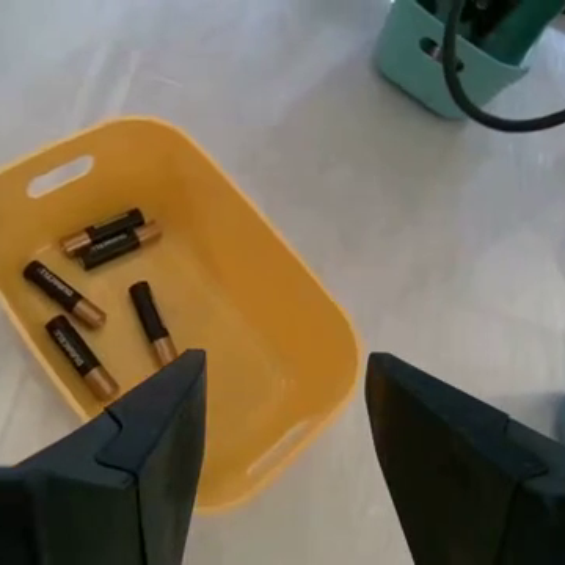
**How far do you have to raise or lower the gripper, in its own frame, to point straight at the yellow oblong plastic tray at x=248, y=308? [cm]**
4.1 down

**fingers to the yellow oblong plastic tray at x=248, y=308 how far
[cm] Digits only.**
14.5

